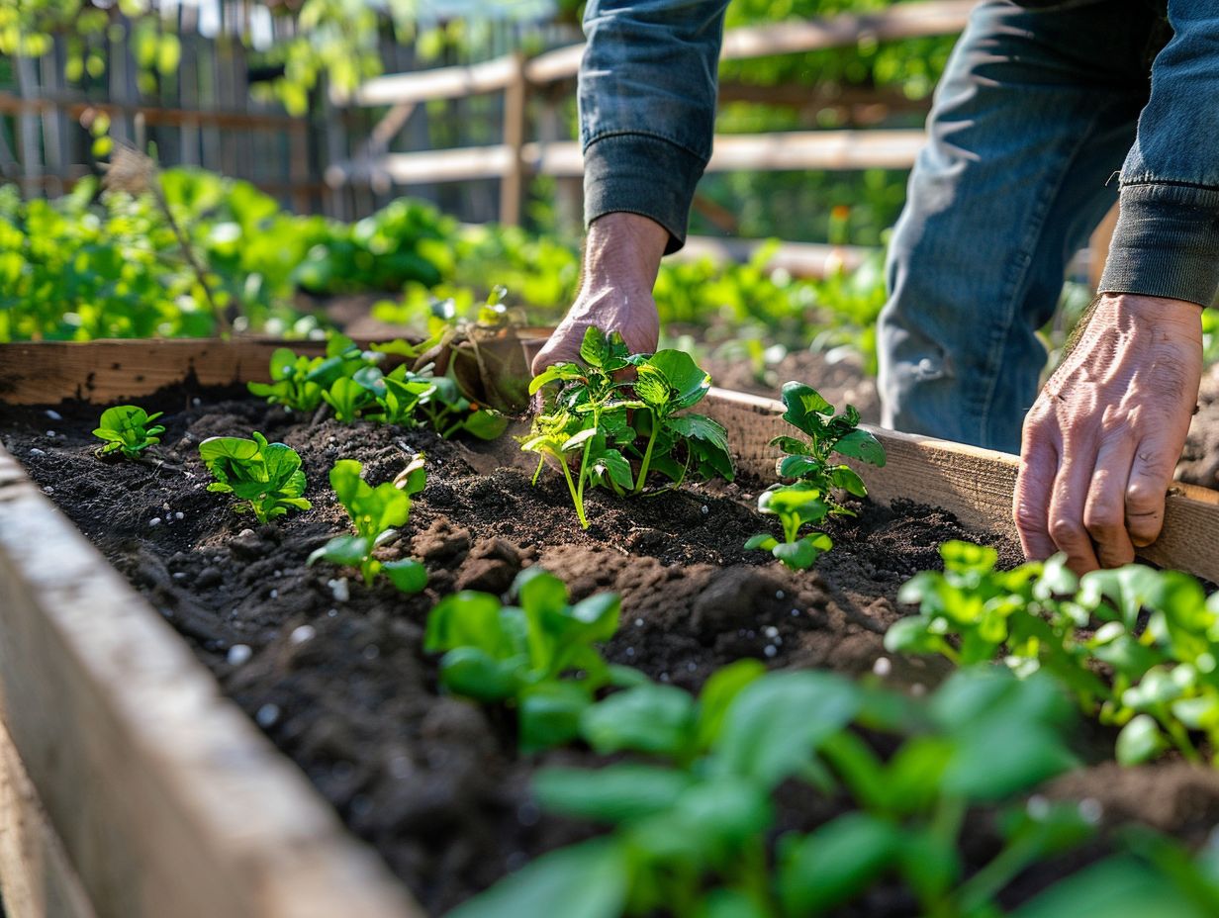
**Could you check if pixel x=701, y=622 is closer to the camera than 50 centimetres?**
Nope

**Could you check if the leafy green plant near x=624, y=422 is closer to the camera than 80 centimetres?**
Nope

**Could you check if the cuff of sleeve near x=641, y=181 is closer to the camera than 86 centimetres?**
Nope

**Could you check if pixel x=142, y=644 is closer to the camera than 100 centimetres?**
Yep

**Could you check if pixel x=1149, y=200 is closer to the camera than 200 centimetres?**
Yep

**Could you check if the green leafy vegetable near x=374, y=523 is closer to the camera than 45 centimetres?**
Nope

